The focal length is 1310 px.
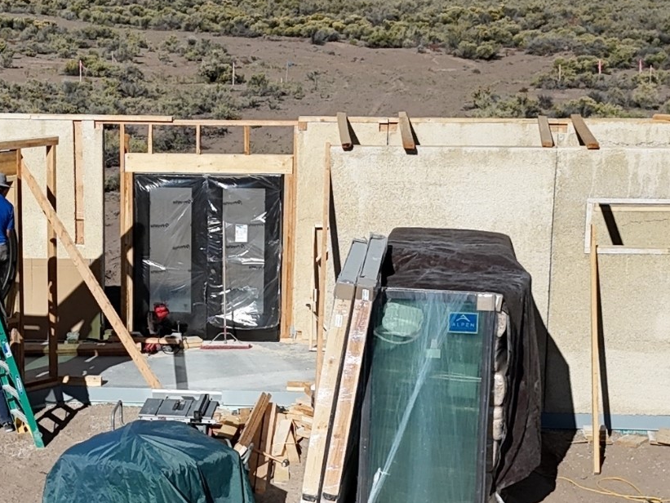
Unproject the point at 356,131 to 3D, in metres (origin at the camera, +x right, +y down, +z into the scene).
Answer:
(0.22, -1.25, 13.63)

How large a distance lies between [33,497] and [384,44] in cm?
3401

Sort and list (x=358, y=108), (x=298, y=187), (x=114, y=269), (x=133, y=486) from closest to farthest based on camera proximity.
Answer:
(x=133, y=486)
(x=298, y=187)
(x=114, y=269)
(x=358, y=108)

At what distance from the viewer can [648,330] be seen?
1191 cm

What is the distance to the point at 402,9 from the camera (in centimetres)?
5316

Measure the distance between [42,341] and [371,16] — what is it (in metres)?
38.3

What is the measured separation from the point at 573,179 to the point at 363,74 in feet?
83.7

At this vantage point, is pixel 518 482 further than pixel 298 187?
No

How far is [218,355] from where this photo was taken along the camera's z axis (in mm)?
13320

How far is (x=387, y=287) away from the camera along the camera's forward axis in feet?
30.0

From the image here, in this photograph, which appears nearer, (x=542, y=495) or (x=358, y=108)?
(x=542, y=495)

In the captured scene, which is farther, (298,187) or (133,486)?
(298,187)

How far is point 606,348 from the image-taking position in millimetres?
11910

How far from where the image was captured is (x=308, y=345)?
13.7m

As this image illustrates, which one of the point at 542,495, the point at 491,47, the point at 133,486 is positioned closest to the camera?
the point at 133,486

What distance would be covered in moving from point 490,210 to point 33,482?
4530 millimetres

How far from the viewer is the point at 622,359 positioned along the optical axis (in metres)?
12.0

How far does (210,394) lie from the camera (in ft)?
39.0

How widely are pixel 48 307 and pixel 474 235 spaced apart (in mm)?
4250

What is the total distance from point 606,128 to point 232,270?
420 cm

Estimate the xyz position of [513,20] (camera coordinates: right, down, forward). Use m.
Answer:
(6.66, -8.70, 49.78)

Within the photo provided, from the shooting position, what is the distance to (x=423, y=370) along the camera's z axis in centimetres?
919

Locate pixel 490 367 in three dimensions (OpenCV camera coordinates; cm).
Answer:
(104, 78, 913)
